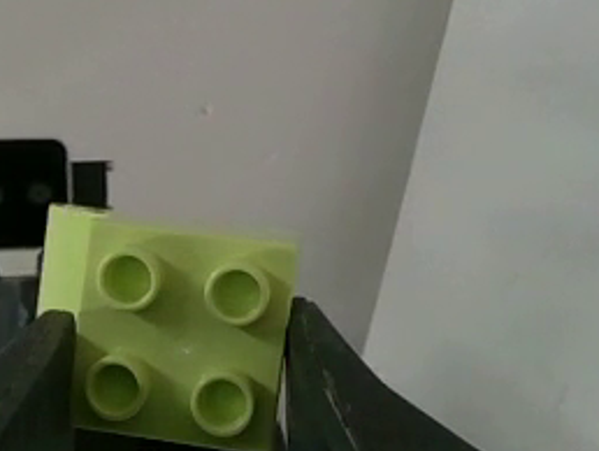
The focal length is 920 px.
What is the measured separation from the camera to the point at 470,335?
58.9 centimetres

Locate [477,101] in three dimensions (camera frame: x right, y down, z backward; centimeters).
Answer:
(12.5, -8.8, -66.3)

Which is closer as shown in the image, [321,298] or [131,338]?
[131,338]

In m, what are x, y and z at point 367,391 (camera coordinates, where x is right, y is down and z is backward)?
(0.007, 0.019, -0.105)

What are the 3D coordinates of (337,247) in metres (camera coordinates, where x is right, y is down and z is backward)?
(0.032, 0.019, -0.816)

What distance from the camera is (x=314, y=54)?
79.3cm

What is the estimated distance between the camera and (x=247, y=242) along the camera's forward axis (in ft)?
0.436

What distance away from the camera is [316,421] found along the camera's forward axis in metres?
0.099

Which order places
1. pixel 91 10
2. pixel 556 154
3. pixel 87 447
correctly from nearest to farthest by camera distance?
pixel 87 447, pixel 556 154, pixel 91 10

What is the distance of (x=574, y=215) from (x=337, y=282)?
0.336 metres

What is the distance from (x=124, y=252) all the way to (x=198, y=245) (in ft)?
0.035

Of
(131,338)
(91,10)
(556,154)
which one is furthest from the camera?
(91,10)

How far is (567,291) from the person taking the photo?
49.8 cm

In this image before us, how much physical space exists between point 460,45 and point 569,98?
188 millimetres

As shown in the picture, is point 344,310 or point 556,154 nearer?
point 556,154

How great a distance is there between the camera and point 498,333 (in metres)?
0.558

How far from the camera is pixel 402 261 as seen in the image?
72.1 centimetres

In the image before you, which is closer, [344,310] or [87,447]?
[87,447]

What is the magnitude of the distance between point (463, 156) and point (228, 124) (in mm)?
214

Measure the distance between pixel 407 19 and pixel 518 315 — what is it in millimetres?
359

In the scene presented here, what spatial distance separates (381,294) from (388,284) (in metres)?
0.011

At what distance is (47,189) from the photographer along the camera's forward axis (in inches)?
13.49

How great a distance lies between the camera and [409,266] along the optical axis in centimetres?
71.0
